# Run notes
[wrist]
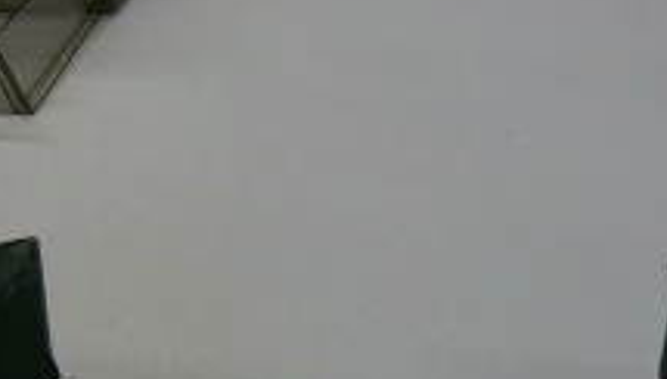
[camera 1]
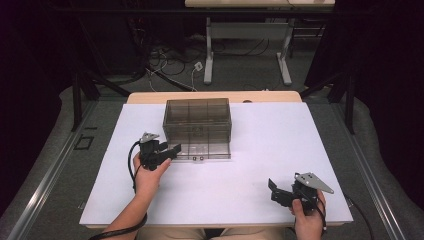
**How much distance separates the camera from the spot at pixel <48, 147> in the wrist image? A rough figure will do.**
23 cm

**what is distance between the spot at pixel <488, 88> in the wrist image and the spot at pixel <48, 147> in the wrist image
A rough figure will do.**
15 cm

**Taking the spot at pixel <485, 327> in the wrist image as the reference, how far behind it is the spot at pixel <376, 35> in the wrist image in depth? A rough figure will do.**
10 cm

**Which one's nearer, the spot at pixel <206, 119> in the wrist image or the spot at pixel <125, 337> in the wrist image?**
the spot at pixel <125, 337> in the wrist image

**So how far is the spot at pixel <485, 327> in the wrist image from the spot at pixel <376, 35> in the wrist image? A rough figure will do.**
14 cm

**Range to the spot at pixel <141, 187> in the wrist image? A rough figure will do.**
21 cm

